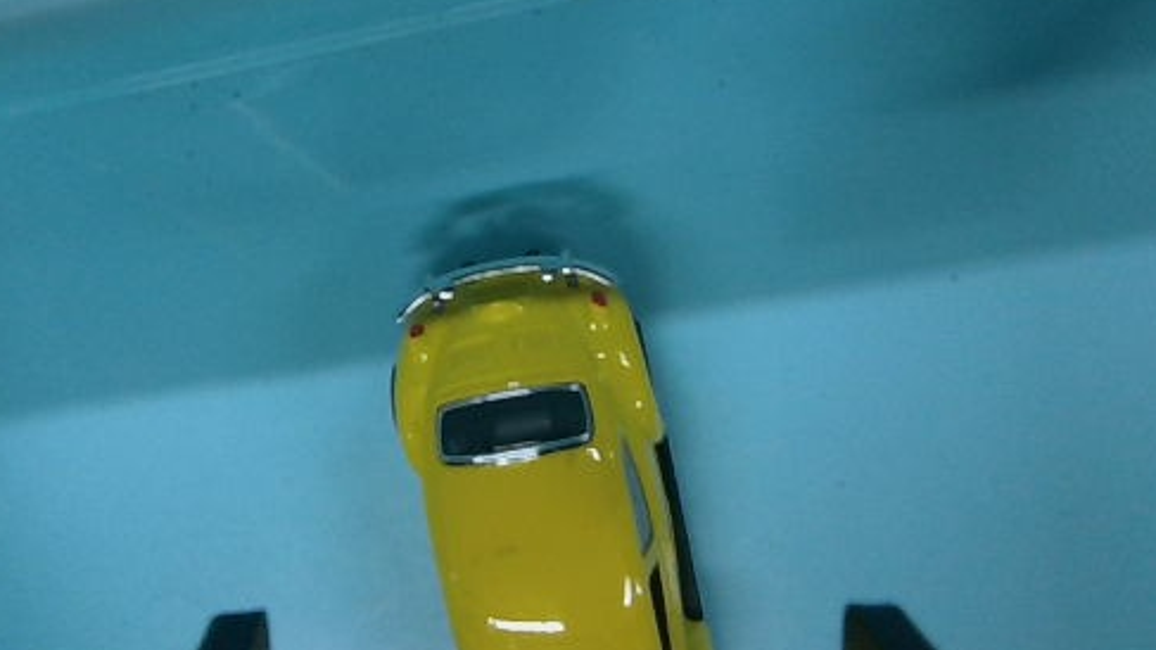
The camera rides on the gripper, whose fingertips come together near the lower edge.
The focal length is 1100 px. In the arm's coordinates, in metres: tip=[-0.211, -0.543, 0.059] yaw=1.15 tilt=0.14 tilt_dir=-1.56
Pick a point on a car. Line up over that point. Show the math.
Car: at (525, 413)
Where the gripper would land: (560, 569)
Error right in the image ≈ -0.005 m
Error up in the image ≈ 0.026 m
Image right, in the arm's axes = (cos(yaw), sin(yaw)) = (cos(1.15), sin(1.15)) = (0.408, 0.913)
Image up, in the arm's axes = (-sin(yaw), cos(yaw)) = (-0.913, 0.408)
Move = error right × image right + error up × image up = -0.005 × (0.408, 0.913) + 0.026 × (-0.913, 0.408) = (-0.026, 0.006) m
Target = tip + move = (-0.211, -0.543) + (-0.026, 0.006) = (-0.237, -0.537) m
Distance to move = √((-0.026)² + 0.006²) = 0.027 m
Lined up to begin with (within 0.02 m)? 0.027 ≥ 0.02, so no
